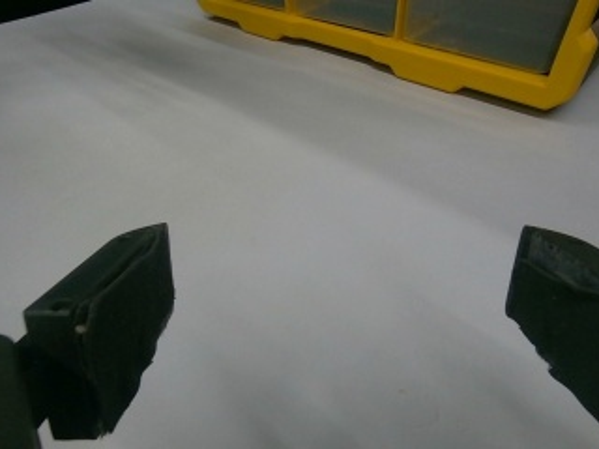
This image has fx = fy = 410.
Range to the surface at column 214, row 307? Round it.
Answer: 18 cm.
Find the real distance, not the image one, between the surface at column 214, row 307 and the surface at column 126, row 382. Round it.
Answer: 11 cm.
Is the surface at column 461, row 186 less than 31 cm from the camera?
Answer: Yes.
